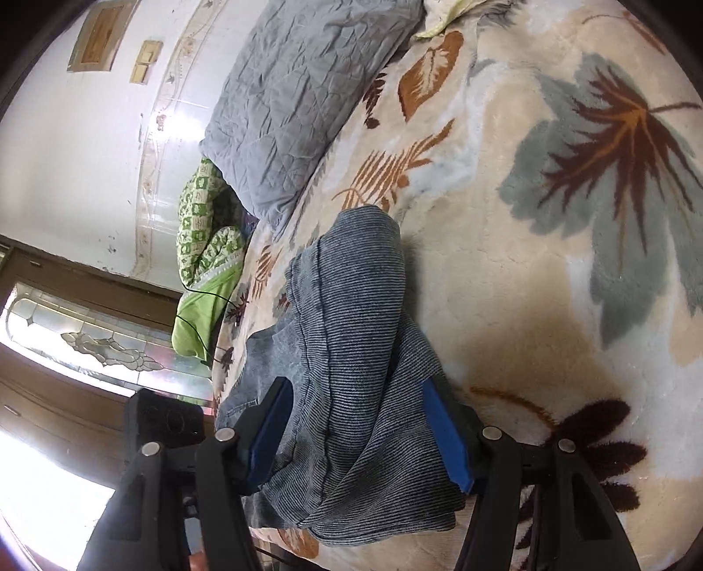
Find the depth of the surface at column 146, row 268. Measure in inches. Around 42.7 inches.
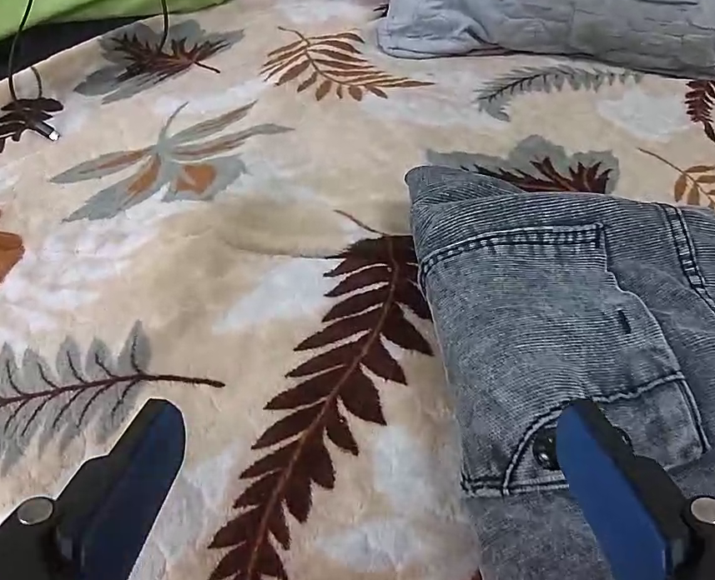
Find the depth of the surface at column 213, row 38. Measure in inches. Around 18.5 inches.
